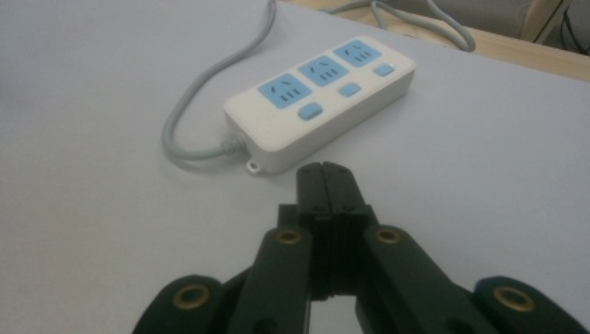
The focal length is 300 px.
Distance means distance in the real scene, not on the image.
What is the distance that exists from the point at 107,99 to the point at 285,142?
7.67 inches

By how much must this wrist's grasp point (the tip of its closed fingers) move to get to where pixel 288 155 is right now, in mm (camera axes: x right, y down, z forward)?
(-13, -18, 110)

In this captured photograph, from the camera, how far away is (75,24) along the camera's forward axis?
0.38 metres

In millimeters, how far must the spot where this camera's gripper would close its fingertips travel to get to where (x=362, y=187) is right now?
120

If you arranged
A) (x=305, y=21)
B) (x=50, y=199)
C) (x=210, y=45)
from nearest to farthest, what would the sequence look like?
(x=50, y=199) → (x=210, y=45) → (x=305, y=21)

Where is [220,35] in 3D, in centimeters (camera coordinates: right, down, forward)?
(-8.6, -15.5, 35.3)

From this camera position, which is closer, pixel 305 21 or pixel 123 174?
pixel 123 174

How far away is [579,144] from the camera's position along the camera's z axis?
0.25 m

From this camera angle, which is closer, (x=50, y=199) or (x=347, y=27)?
(x=50, y=199)

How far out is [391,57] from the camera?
0.27m

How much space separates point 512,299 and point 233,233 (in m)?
0.17

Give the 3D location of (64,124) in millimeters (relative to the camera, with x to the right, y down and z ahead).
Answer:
(-206, -39, 270)

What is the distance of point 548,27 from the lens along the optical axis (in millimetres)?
1273

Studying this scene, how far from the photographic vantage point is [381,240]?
71 millimetres

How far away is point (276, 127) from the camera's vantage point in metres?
0.22

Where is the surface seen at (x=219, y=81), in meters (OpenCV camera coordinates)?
(-0.075, -0.087, 0.302)

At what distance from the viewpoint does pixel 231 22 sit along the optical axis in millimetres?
369

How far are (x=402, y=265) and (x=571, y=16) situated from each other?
2.20 metres

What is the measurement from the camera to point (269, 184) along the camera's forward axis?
22.8 cm

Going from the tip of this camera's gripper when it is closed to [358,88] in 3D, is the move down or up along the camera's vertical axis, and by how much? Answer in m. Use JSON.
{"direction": "up", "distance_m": 0.073}

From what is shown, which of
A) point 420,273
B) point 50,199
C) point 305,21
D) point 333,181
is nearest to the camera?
point 420,273

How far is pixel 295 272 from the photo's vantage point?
0.06 meters

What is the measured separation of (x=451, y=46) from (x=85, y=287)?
0.43 metres

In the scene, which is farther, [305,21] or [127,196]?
[305,21]

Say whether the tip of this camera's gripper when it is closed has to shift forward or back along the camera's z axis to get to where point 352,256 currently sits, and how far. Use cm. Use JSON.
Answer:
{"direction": "back", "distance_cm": 3.0}

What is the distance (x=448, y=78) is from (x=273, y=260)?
0.992ft

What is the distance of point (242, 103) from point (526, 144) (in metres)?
0.23
